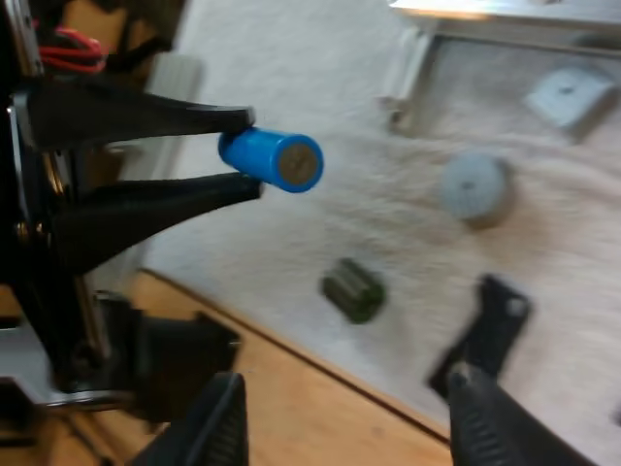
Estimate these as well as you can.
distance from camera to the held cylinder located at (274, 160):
18.9 cm
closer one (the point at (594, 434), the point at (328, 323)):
the point at (594, 434)
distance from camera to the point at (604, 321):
37.2 cm
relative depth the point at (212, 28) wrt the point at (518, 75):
28.1 cm
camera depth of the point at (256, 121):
63.6 cm
